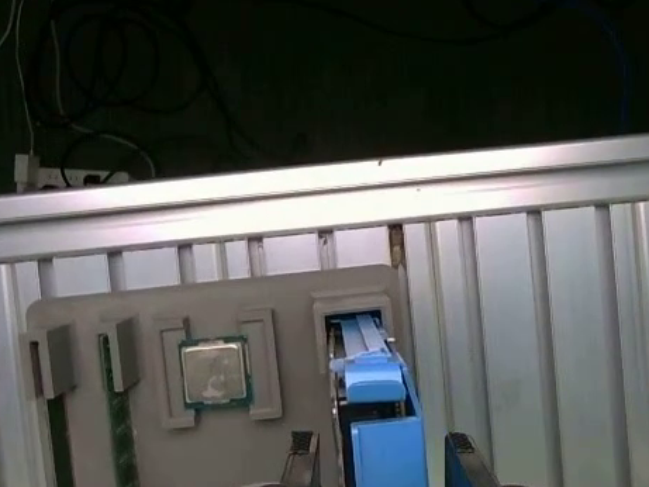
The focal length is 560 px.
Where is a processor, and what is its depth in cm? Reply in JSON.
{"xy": [214, 373], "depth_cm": 29.6}
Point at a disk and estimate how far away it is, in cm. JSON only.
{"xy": [375, 382], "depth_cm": 16.5}
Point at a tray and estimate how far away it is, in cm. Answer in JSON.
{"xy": [285, 292], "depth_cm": 30.9}
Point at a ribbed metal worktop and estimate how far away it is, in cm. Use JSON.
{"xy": [579, 320], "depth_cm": 32.1}
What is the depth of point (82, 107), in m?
1.138
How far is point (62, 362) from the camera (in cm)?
29.4
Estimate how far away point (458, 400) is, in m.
0.320
